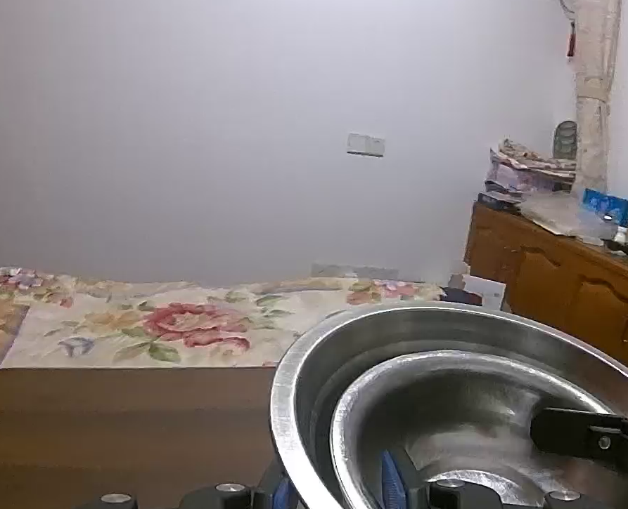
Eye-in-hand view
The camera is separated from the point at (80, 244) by 212.2cm.
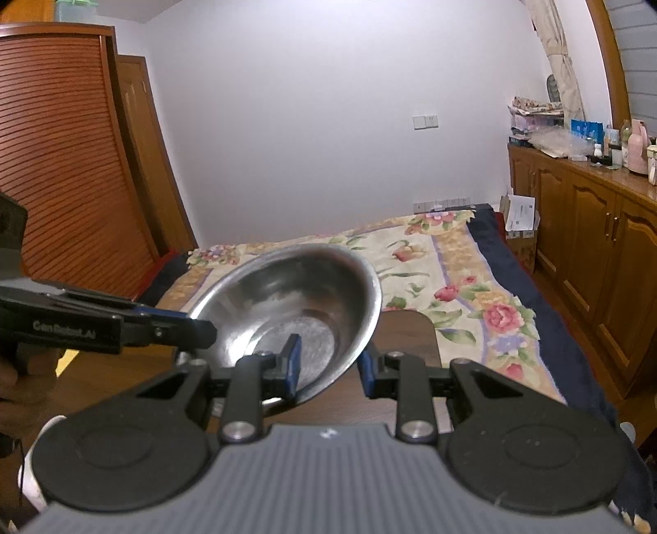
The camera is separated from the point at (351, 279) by 16.3cm.
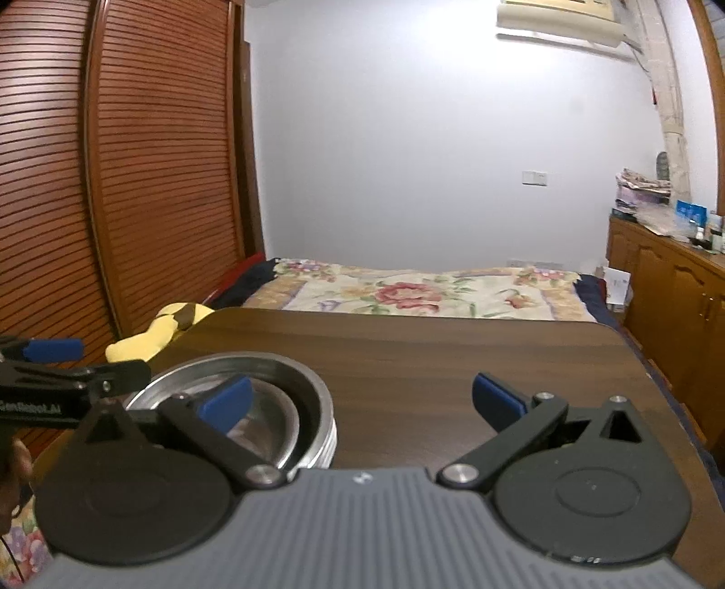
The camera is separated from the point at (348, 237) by 235.0cm.
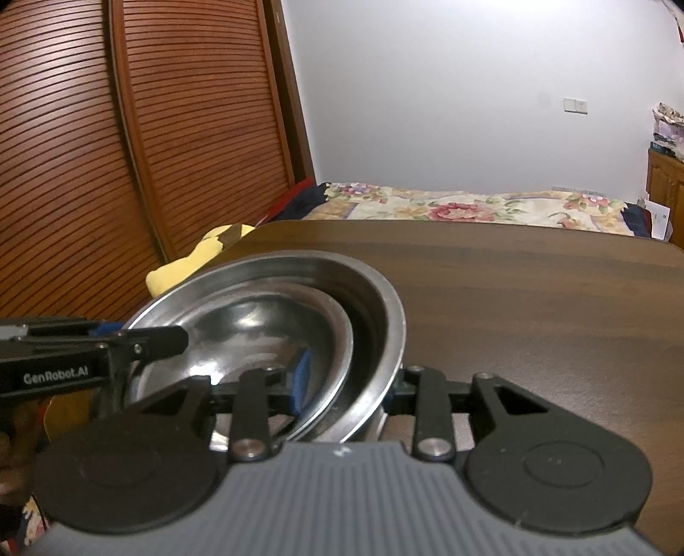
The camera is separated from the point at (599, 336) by 18.4cm.
